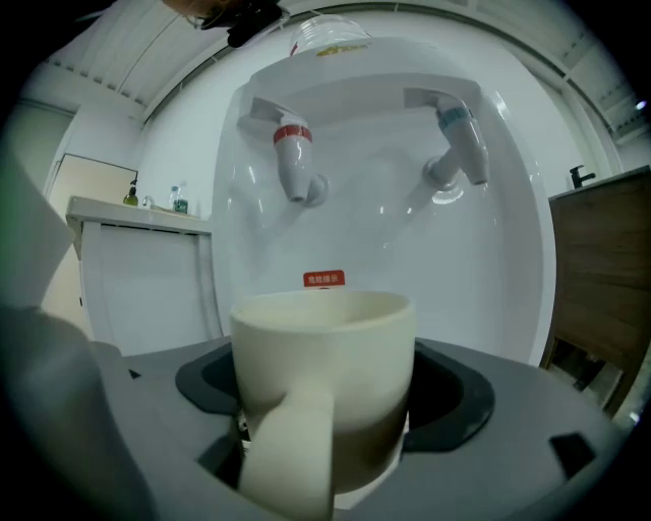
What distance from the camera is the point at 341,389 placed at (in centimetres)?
6.9

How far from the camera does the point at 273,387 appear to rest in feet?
0.23

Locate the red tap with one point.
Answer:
[296,154]

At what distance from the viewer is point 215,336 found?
49.2cm

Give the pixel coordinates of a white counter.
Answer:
(133,219)

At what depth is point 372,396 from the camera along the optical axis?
71 millimetres

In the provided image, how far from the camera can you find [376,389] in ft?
0.23

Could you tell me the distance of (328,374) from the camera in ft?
0.22

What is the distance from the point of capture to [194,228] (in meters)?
0.44

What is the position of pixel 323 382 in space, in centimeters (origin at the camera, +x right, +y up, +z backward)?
(-0.1, -6.4, -6.8)

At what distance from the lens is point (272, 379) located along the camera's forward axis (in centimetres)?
6.9

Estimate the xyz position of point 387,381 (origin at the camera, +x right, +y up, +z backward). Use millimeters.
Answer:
(36, -73, -74)

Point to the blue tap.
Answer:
[458,137]

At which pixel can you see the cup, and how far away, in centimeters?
(323,378), 6.7 centimeters
